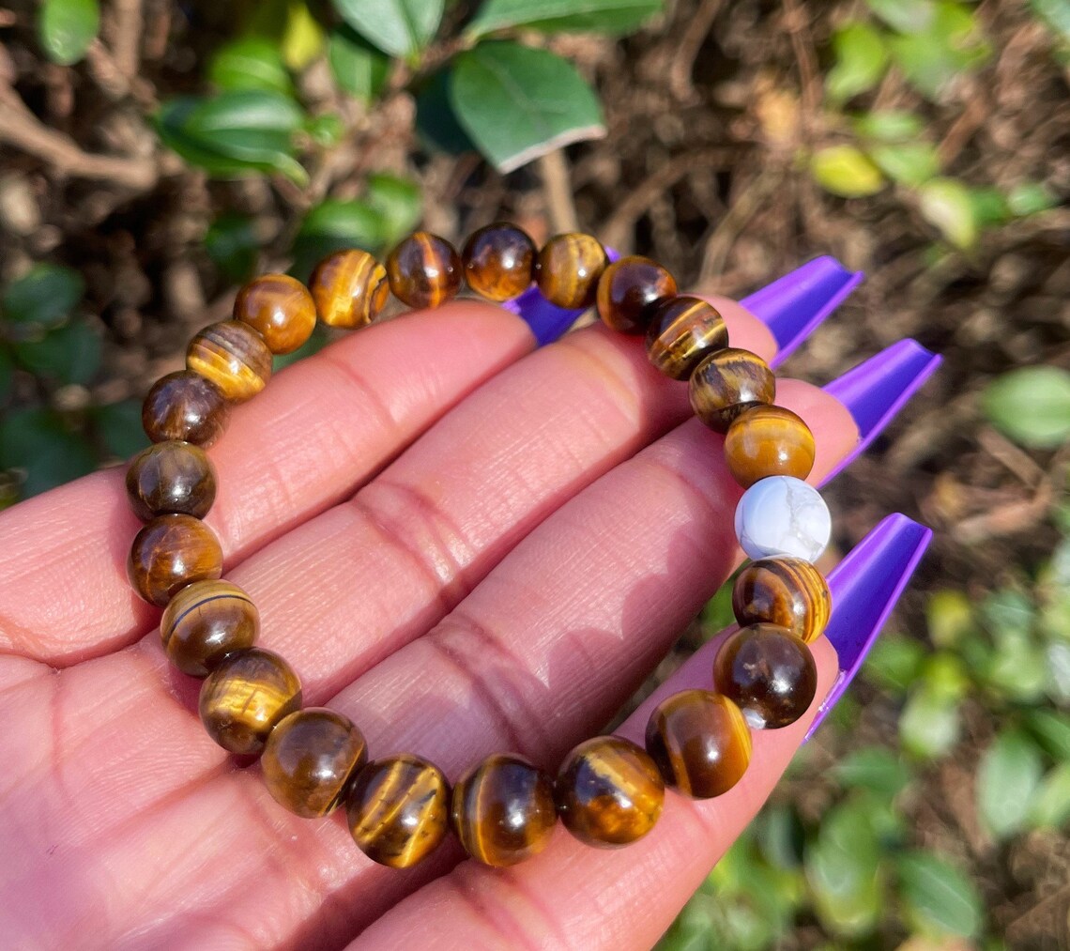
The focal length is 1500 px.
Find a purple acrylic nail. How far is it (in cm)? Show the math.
Location: (869, 596)
Endpoints: (804, 742), (903, 514)
Apparent size = √((903 − 804)² + (742 − 514)²) = 249 px
Physical size ≈ 2.1 cm
Depth = focal length × physical size / apparent size = 1500 × 2.1 / 249 = 12.7 cm
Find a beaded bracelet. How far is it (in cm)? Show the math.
Location: (496, 785)
Endpoints: (131, 501), (827, 620)
Apparent size = √((827 − 131)² + (620 − 501)²) = 706 px
Physical size ≈ 5.8 cm
Depth = focal length × physical size / apparent size = 1500 × 5.8 / 706 = 12.3 cm
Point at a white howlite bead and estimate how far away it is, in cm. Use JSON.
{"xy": [782, 519], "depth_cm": 12.4}
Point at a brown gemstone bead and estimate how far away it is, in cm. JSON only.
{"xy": [609, 791], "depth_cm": 11.2}
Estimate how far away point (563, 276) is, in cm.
14.6
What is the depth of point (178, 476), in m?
0.130
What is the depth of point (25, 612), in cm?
12.5
